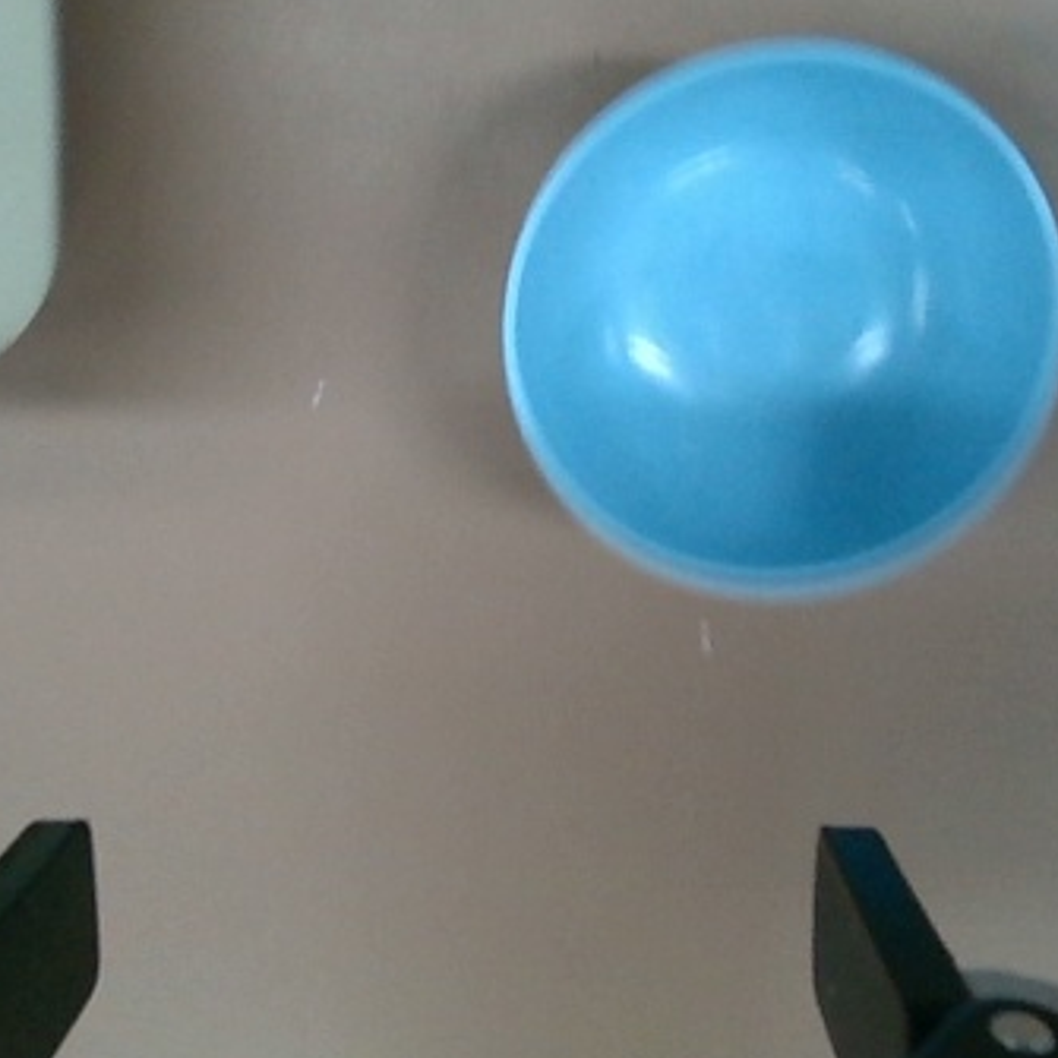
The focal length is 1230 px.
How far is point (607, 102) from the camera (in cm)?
33.1
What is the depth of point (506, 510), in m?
0.367
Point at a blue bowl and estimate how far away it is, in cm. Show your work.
Position in the image: (791, 279)
Endpoints: (787, 42), (787, 595)
Span in pixels = 595 − 42 = 553 px
Actual span ≈ 13.5 cm
Depth = focal length × actual span ÷ span in pixels = 1230 × 13.5 ÷ 553 = 30.0 cm
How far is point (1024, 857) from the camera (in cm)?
39.9
